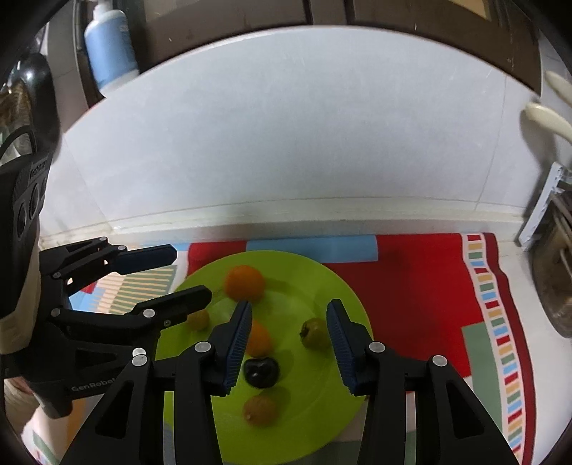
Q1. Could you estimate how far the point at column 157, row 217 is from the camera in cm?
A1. about 27.9 centimetres

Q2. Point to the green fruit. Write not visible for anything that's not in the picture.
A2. column 315, row 333

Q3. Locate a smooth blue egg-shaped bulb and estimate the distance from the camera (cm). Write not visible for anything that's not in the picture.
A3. not visible

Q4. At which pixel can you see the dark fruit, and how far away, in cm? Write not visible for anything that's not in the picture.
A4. column 261, row 372, 15.0 centimetres

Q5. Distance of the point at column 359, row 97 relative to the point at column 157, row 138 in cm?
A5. about 21.3 centimetres

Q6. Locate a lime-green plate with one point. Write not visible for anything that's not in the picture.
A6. column 311, row 390

